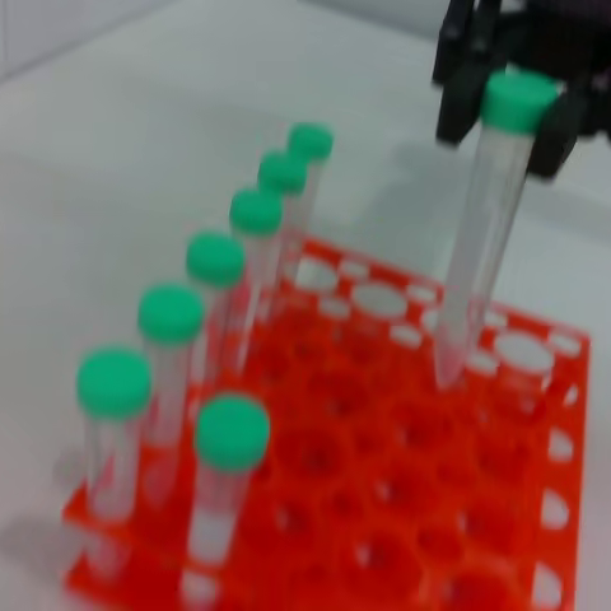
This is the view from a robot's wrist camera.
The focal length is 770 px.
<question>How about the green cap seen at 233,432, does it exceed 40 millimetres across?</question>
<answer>no</answer>
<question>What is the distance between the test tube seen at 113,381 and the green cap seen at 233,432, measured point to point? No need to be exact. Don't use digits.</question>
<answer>thirty-seven millimetres</answer>
